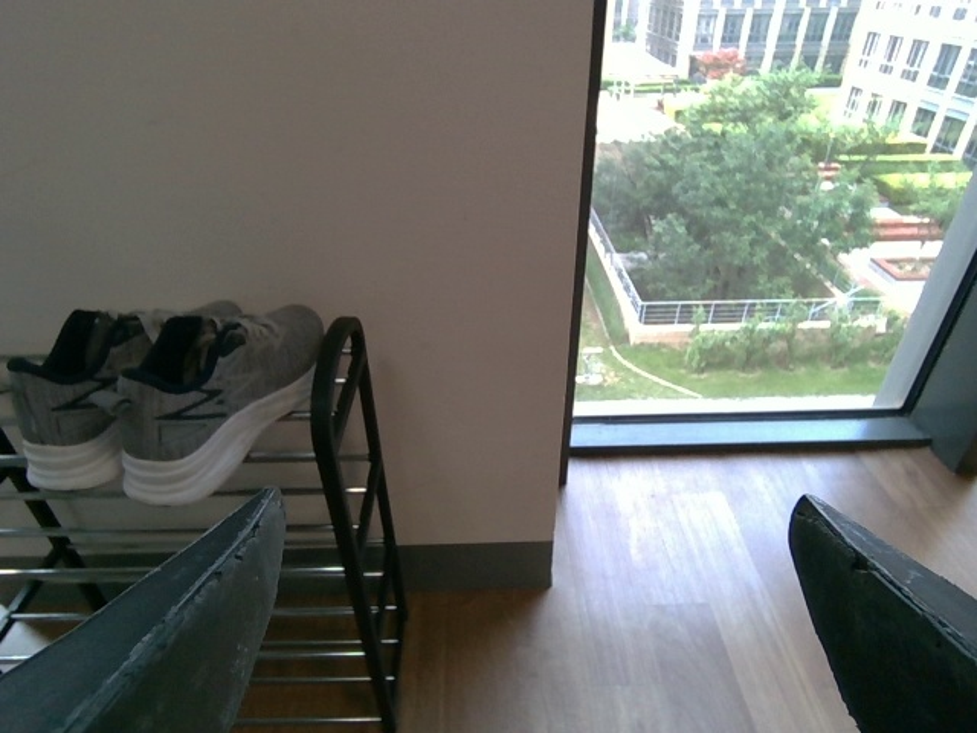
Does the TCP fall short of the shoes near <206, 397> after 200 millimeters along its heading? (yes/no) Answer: yes
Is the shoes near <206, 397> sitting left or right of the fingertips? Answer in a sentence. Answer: I'd say left.
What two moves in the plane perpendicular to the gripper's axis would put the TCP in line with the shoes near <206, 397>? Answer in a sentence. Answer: Move the gripper 214 millimeters left and 166 millimeters down.
